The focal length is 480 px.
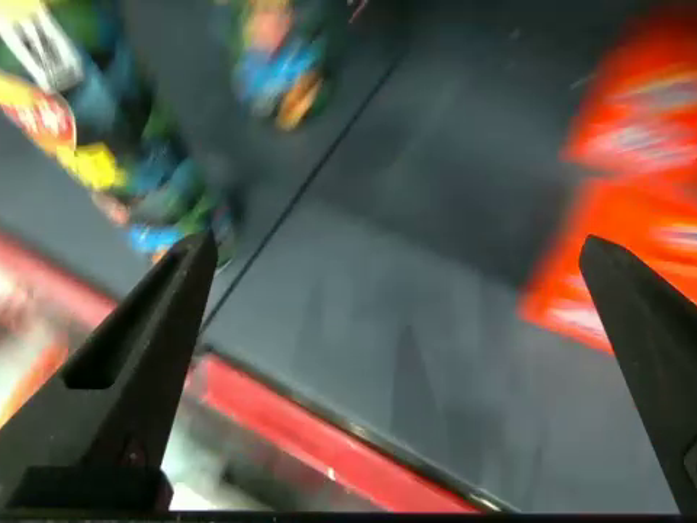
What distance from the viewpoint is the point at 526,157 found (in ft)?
1.179

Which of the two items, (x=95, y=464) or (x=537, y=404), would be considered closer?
(x=95, y=464)

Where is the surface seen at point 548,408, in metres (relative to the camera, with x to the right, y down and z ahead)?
(0.117, 0.086, 0.276)

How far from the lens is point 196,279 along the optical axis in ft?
0.368

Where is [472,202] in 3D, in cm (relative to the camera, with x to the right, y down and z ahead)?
(9.1, -4.3, 34.6)

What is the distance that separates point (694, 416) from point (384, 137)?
0.328 meters

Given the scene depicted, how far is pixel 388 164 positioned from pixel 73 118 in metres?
0.224

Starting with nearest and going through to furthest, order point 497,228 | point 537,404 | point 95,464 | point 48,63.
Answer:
point 95,464 < point 48,63 < point 537,404 < point 497,228

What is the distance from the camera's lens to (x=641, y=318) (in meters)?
0.094

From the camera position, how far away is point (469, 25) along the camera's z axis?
1.246ft

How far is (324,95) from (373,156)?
6.7 cm

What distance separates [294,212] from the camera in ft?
1.159

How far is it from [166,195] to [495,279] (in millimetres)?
209

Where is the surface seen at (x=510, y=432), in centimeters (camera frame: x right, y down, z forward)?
(9.3, 9.8, 27.2)

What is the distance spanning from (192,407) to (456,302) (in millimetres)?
183

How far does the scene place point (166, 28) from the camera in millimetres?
462

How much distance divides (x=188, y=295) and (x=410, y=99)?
0.334 meters

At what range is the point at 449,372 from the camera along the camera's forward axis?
29.0 cm

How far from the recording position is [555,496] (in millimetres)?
255

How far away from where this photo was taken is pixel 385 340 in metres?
0.303

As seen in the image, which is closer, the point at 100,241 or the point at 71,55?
the point at 71,55

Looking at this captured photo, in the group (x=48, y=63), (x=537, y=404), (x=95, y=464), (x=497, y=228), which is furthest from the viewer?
(x=497, y=228)

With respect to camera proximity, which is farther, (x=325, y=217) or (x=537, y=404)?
(x=325, y=217)
